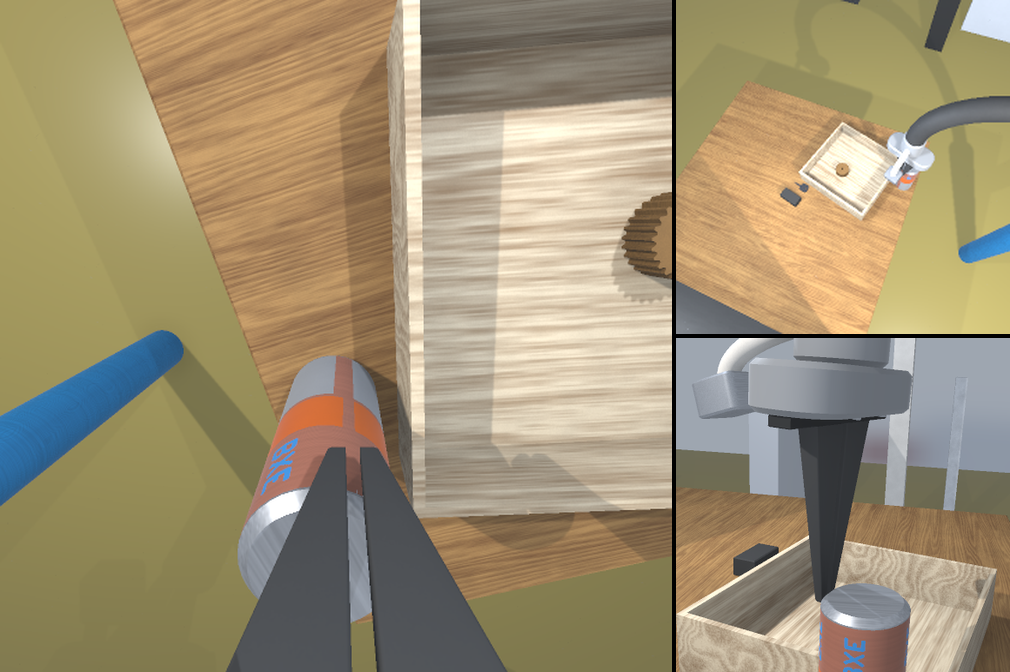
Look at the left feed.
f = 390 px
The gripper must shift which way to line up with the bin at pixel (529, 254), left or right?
Right.
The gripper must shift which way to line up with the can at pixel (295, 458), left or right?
Left.
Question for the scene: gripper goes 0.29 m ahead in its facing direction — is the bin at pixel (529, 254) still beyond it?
No.
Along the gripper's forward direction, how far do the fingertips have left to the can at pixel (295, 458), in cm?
~1.0 cm.
